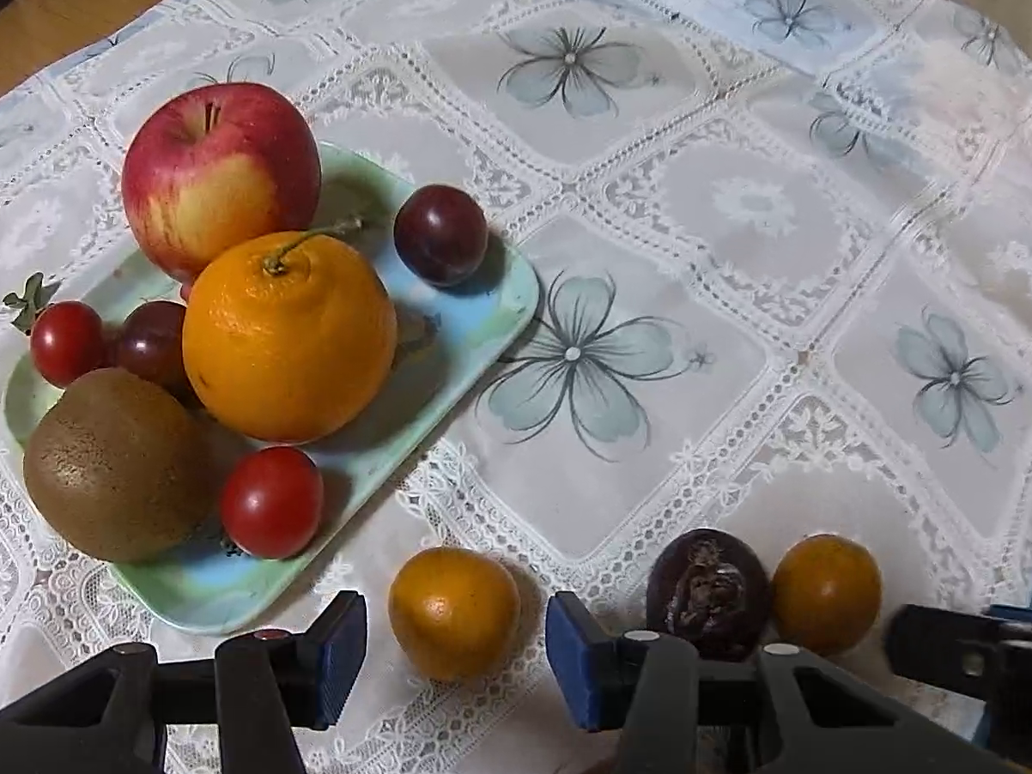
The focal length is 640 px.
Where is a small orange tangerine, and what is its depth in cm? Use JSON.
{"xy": [454, 611], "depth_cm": 16.4}
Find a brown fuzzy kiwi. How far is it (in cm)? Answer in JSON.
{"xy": [119, 465], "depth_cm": 16.3}
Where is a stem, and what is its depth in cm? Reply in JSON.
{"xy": [277, 263], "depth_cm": 16.2}
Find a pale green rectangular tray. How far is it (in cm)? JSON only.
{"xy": [498, 299], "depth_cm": 24.0}
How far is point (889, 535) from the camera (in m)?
0.20
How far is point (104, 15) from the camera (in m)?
1.10
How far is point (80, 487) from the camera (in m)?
0.16
